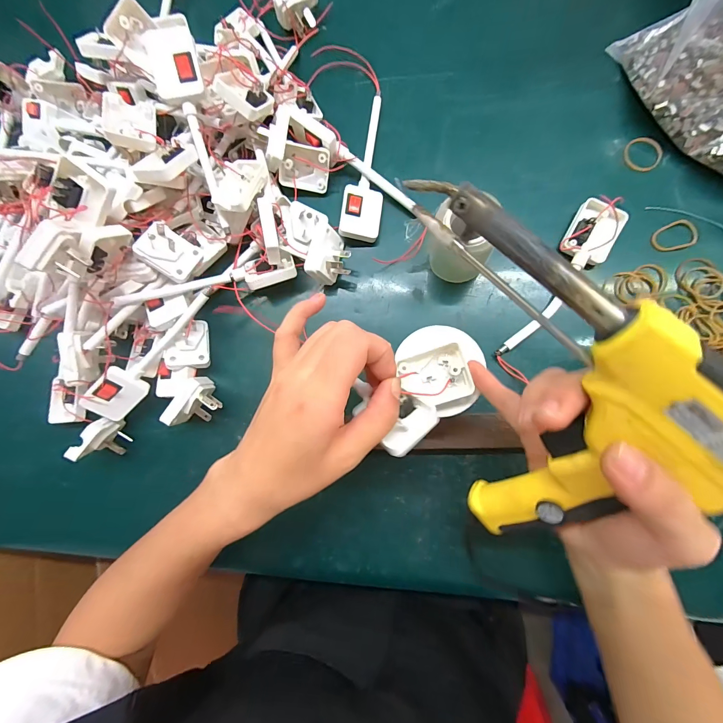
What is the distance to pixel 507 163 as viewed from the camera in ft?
1.060

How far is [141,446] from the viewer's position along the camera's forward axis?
0.343 m

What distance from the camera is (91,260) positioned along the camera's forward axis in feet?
0.861

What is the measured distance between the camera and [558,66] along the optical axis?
0.337 meters

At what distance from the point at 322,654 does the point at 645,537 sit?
234 millimetres

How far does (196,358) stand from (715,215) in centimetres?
49.1

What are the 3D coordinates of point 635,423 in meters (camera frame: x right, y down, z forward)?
(0.115, 0.026, 0.140)

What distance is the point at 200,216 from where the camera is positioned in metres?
0.324

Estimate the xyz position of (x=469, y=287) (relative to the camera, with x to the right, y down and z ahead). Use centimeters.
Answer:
(10.0, -6.9, 31.1)

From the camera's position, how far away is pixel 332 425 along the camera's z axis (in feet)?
0.568

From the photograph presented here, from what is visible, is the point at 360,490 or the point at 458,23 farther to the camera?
the point at 458,23

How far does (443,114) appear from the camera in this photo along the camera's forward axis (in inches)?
13.23

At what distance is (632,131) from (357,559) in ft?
1.531

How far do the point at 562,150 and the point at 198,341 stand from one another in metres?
0.393

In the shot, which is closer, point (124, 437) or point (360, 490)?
point (360, 490)

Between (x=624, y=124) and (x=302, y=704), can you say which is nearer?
(x=302, y=704)

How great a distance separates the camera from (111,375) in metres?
0.301

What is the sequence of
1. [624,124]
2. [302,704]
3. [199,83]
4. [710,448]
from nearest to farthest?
[710,448]
[302,704]
[199,83]
[624,124]

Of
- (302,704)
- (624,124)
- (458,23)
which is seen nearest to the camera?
(302,704)

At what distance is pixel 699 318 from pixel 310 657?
16.25 inches

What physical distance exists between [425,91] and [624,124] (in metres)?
0.191

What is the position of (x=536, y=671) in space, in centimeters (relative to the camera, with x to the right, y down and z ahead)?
(43.3, 76.9, 82.7)

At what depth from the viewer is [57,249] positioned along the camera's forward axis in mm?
239
